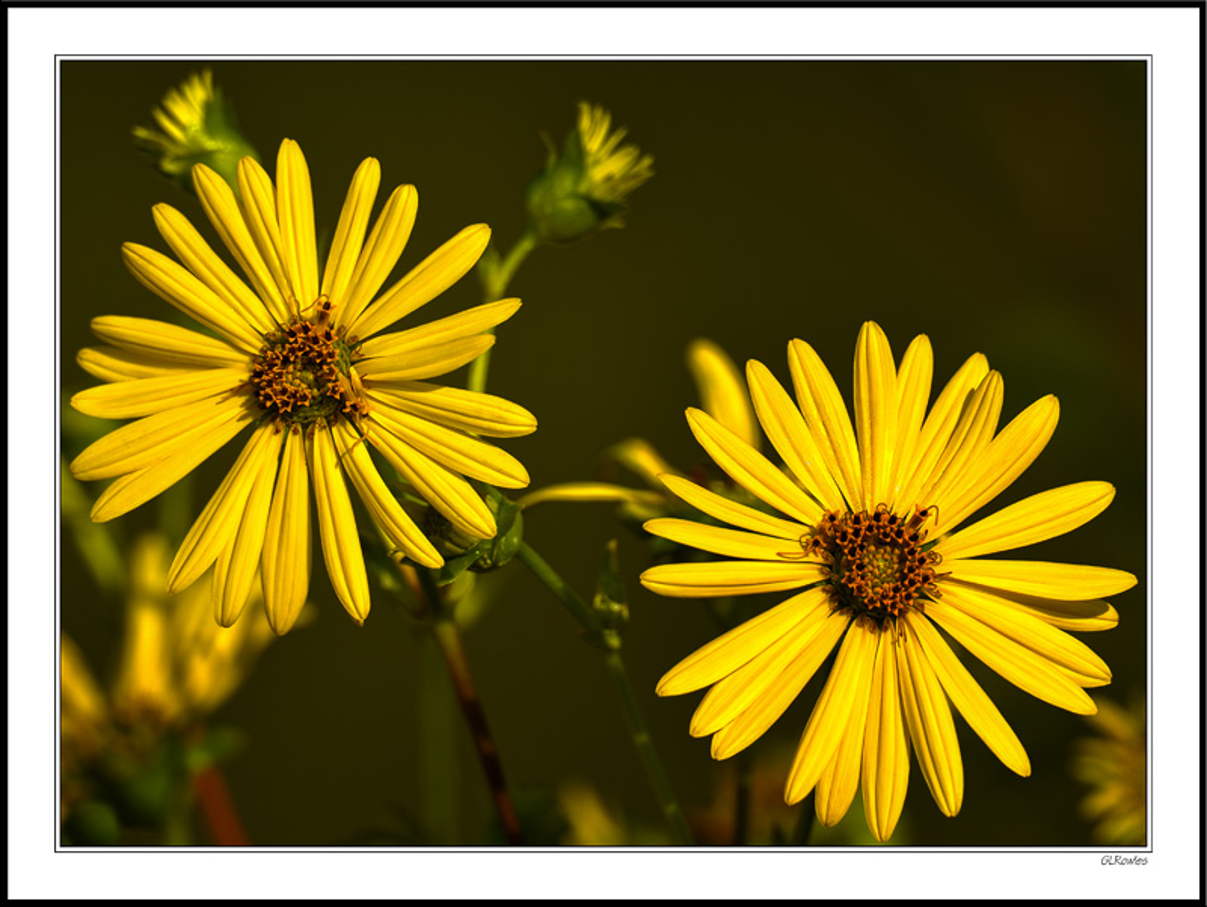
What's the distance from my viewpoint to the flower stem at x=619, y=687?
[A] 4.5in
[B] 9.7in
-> B
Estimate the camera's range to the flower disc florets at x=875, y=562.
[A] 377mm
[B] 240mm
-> B
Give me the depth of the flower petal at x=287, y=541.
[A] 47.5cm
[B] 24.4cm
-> B
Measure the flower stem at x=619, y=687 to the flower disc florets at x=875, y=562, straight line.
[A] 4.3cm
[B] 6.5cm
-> A
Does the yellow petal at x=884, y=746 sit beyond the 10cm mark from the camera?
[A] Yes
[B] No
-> A
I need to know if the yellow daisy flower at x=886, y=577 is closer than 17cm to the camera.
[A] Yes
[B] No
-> B
